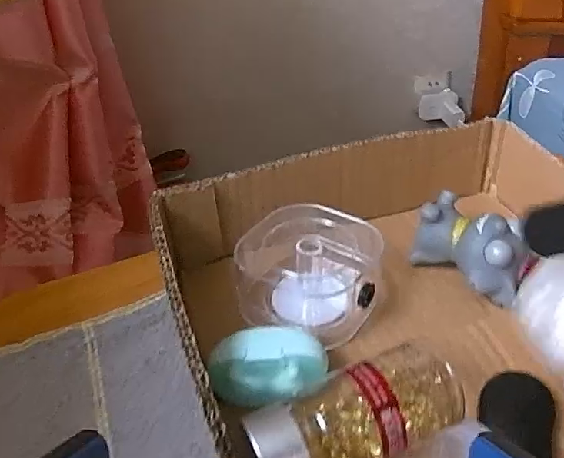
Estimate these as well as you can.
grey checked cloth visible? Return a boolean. True
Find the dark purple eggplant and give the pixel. Not in view
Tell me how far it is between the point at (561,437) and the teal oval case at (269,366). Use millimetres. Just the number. 149
